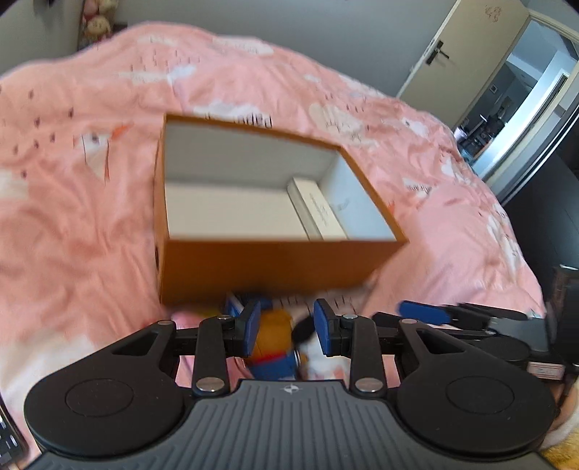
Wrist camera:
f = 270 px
What's the length of the vector from the surface at <148, 393> to the surface at <266, 230> in centimeters?
=> about 36.5cm
In terms of distance from the camera, does the surface at <505, 129> exceed the surface at <78, 128>?
=> yes
From where this photo was taken, how far away is the surface at <224, 298> in centimeters?
=> about 27.9cm
